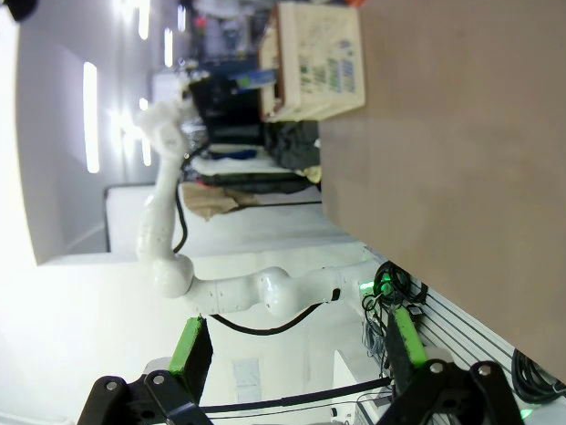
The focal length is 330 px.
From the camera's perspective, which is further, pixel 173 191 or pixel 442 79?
pixel 173 191

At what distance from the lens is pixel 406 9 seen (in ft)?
1.658

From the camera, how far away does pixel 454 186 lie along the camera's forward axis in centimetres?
46.9

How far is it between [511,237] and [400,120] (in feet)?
1.076

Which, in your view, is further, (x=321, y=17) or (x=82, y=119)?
(x=82, y=119)

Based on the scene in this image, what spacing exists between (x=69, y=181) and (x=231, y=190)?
1135 millimetres

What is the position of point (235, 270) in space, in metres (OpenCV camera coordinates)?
(-0.236, 0.287, 1.630)

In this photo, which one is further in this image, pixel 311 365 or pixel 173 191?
pixel 311 365

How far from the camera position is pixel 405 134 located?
59.1 cm

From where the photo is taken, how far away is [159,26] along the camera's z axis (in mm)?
2551

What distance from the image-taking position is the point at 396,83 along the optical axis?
592 mm

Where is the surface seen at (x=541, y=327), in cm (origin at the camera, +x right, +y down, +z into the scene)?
(31.3, 13.8, 29.8)

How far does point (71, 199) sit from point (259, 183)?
1261mm

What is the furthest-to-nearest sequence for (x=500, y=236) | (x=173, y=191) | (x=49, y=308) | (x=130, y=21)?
(x=130, y=21), (x=49, y=308), (x=173, y=191), (x=500, y=236)

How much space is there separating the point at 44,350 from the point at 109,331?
57.1cm

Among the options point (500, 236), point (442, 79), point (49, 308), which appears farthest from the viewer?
point (49, 308)

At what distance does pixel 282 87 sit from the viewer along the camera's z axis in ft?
2.272

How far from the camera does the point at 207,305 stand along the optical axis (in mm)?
948

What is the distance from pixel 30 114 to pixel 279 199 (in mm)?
1613

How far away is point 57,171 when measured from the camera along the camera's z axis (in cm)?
174.7

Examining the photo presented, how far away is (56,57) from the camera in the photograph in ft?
5.799

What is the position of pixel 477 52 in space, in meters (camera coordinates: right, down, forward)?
(0.266, -0.221, 0.367)

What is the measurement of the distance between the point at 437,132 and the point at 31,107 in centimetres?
212.5
